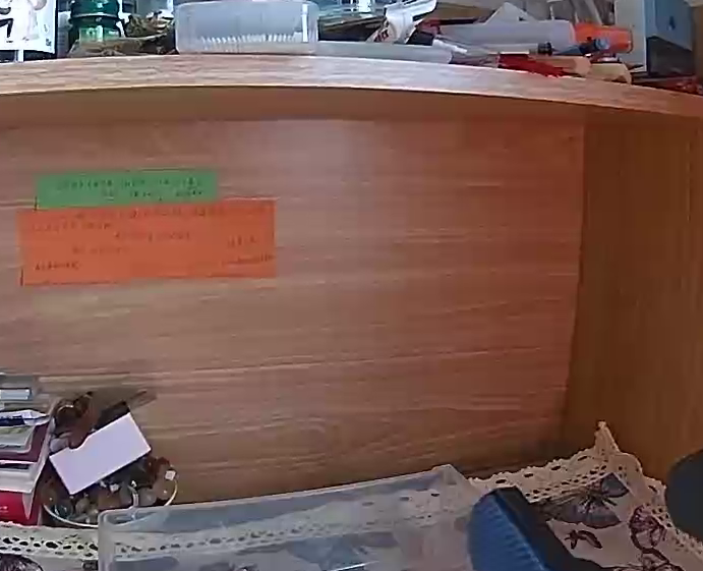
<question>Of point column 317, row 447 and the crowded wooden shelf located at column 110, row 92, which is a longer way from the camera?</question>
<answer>point column 317, row 447</answer>
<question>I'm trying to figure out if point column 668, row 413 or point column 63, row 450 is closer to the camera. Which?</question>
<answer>point column 63, row 450</answer>
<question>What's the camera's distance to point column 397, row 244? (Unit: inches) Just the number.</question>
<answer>21.3</answer>
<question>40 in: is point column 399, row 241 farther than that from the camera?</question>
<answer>no</answer>
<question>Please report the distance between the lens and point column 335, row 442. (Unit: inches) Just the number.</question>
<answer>21.9</answer>
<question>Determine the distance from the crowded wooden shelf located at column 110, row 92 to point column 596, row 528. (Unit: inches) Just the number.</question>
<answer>19.3</answer>
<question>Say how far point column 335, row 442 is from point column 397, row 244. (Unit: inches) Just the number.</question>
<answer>7.2</answer>
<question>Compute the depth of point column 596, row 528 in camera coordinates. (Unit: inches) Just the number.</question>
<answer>19.0</answer>
